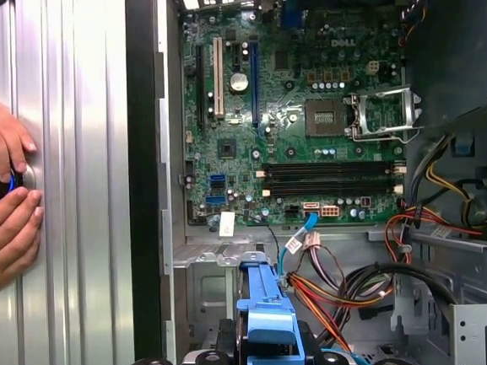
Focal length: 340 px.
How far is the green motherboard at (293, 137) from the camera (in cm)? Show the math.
True size ≈ 21.9 cm
Edges: (292, 28), (294, 223)
Size in pixels = √((294 − 292)² + (223 − 28)²) = 195 px
Depth = focal length × true size ÷ size in pixels = 340 × 21.9 ÷ 195 = 38.2 cm
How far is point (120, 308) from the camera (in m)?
0.401
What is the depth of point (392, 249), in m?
0.365
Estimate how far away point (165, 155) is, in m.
0.227
